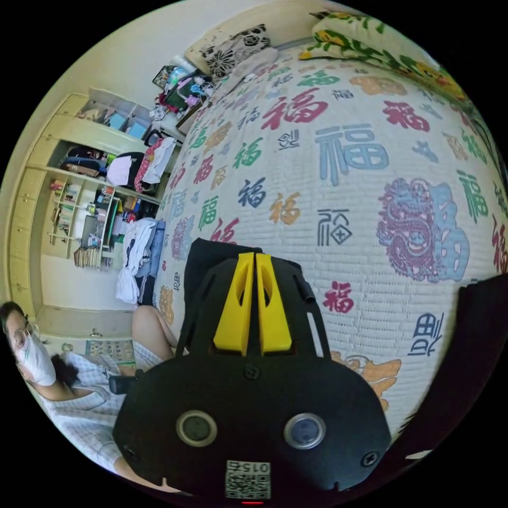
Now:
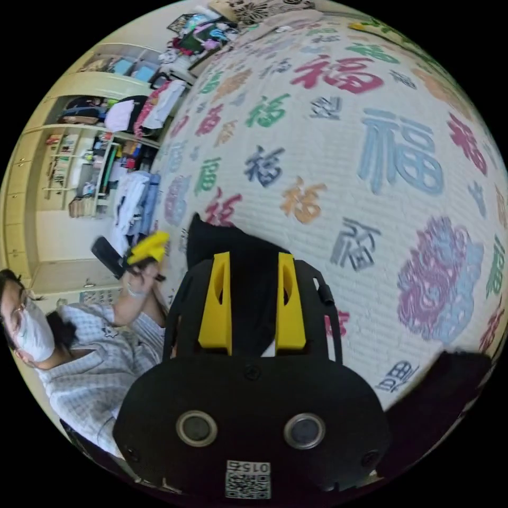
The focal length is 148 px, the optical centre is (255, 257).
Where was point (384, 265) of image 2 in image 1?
[361, 232]
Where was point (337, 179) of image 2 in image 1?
[306, 186]
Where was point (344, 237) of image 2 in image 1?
[323, 223]
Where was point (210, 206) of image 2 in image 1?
[214, 234]
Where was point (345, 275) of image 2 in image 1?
[333, 251]
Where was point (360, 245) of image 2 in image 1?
[336, 224]
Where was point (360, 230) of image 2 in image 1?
[333, 214]
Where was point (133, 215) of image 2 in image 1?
[142, 257]
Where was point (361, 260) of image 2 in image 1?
[341, 235]
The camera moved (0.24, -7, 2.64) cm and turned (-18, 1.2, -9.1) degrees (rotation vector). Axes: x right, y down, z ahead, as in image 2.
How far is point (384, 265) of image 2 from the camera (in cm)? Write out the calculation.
Match in image 1: (361, 232)
Lens distortion: too large to triangulate
Depth: about 12.8 cm
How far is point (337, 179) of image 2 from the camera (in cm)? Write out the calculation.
Match in image 1: (306, 186)
Lens distortion: too large to triangulate
Depth: about 15.1 cm
